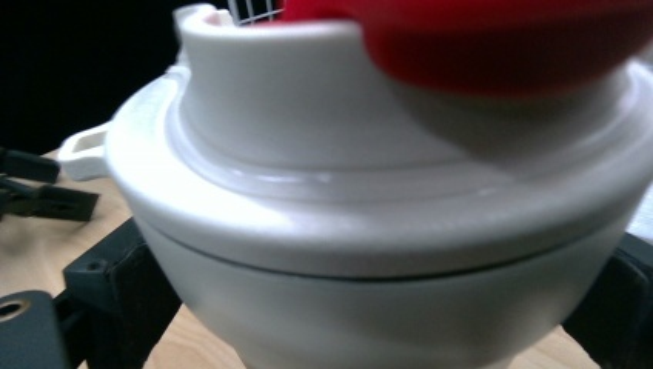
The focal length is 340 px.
What's the z-distance of the surface at [57, 260] from the camera (meters)? Answer in JSON.
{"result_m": 0.233}
In this picture, how far from the camera is the surface at [33, 269] (meters)? Answer in JSON.
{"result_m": 0.230}
Are the camera and the surface at [171, 349] separated by more than 0.1 meters? Answer in JSON.
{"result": true}
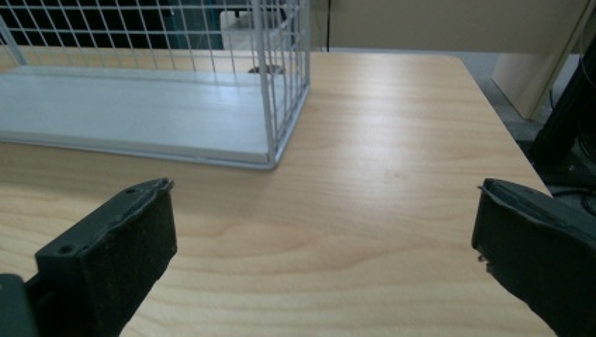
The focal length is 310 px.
What's the z-distance of the surface at [33, 238] from the camera (meters)? Answer in JSON.
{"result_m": 0.189}
In this picture, how far from the camera is the surface at [454, 37] (meters)? Answer in JSON.
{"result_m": 1.427}
Are the camera and the surface at [232, 148] separated by more than 0.44 meters? Answer in JSON.
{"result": false}
